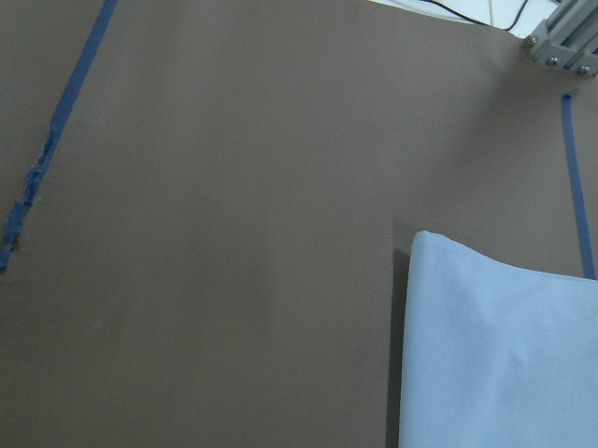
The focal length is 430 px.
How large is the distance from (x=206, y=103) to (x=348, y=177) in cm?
12.0

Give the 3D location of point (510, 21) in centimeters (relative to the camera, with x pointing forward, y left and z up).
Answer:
(59.5, -29.0, 28.3)

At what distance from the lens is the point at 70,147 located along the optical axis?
291mm

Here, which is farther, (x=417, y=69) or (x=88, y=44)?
(x=417, y=69)

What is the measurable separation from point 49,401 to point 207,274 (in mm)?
109

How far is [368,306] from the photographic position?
0.29 meters

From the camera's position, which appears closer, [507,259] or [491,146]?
[507,259]

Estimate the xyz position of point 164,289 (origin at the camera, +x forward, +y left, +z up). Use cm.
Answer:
(26.7, 8.3, -3.9)

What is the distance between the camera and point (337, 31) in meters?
0.38

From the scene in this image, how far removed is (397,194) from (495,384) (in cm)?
14.4

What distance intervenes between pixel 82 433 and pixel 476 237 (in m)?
0.28

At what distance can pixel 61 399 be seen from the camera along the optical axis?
235 millimetres

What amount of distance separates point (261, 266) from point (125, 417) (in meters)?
0.12

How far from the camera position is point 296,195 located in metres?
0.31

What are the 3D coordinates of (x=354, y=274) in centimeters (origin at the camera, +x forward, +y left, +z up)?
(29.4, -3.7, -3.3)

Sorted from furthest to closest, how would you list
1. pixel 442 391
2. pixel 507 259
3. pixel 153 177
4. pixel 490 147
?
1. pixel 490 147
2. pixel 507 259
3. pixel 153 177
4. pixel 442 391

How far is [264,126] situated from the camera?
327mm

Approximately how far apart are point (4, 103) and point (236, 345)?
229mm

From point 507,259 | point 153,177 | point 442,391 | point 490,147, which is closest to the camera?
point 442,391

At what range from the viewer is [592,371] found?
29.8 centimetres

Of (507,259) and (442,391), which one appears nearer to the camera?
(442,391)

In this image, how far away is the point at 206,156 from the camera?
308 mm

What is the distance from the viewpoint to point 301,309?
0.913 feet
